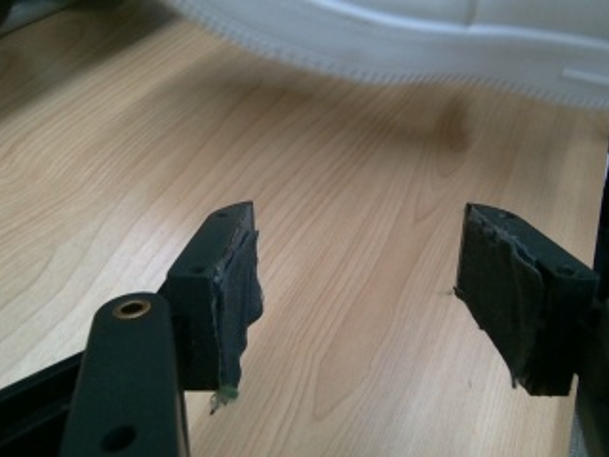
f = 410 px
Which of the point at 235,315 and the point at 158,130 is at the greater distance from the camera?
the point at 158,130
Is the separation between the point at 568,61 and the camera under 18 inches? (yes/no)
yes
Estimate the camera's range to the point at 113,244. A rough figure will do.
7 inches
